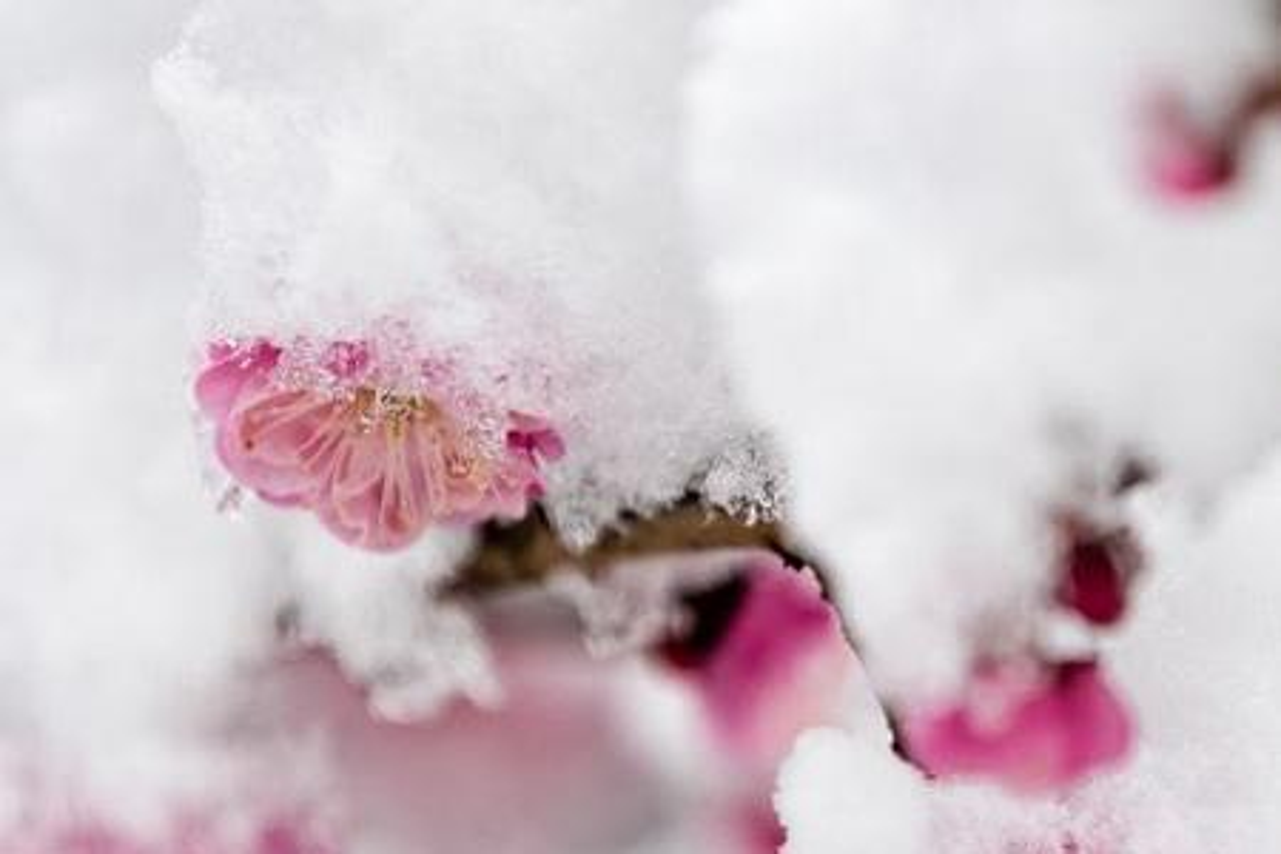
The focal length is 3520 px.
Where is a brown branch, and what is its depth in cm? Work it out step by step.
Location: (613, 547)
Opposite edges: (462, 567), (781, 528)
Apparent span = √((781 - 462)² + (567 - 528)²) = 321 px
Physical span ≈ 2.2 cm
Distance from the camera = focal length · physical span / apparent span = 3520 · 2.2 / 321 = 24.1 cm
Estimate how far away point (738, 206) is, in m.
0.181
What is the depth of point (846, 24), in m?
0.182
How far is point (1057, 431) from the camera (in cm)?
17.7
